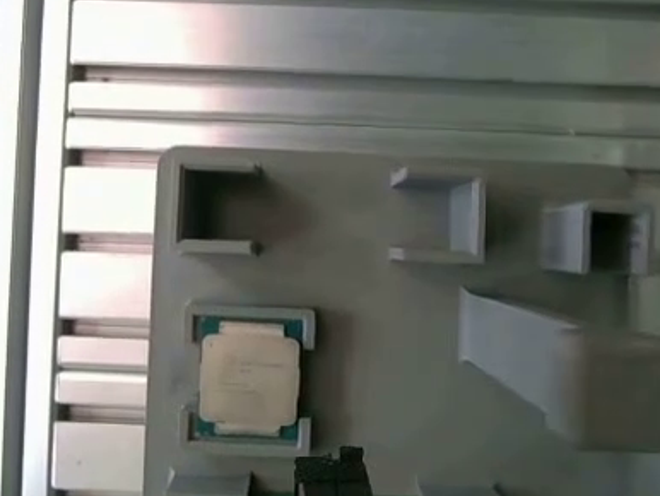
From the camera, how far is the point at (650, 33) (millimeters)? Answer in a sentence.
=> The point at (650, 33) appears at a camera distance of 325 mm.
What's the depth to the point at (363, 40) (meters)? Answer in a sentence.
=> The point at (363, 40) is at a depth of 0.32 m.
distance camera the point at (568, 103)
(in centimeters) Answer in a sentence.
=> The camera sees the point at (568, 103) at a depth of 32 cm.
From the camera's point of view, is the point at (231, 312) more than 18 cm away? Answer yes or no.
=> yes
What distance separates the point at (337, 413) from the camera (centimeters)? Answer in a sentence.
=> The point at (337, 413) has a depth from the camera of 31 cm.
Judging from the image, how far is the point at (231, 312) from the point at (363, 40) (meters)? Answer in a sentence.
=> A string stretched from the point at (231, 312) to the point at (363, 40) would measure 0.14 m.
